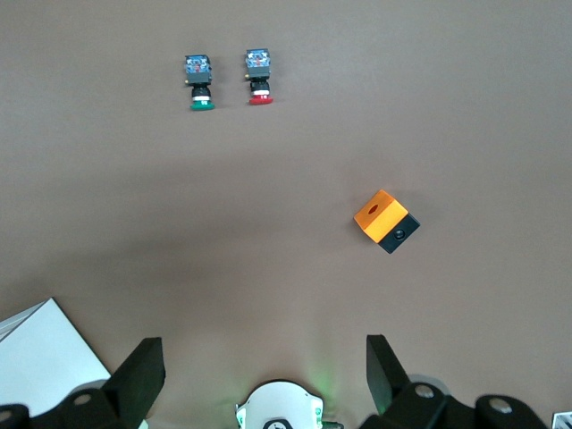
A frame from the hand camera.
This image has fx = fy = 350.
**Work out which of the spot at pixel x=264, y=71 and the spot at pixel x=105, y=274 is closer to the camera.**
the spot at pixel x=264, y=71

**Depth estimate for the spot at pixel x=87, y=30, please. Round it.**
about 21 inches

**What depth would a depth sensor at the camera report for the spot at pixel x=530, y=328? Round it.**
about 29 inches

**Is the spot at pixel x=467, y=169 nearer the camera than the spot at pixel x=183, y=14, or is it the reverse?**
the spot at pixel x=183, y=14

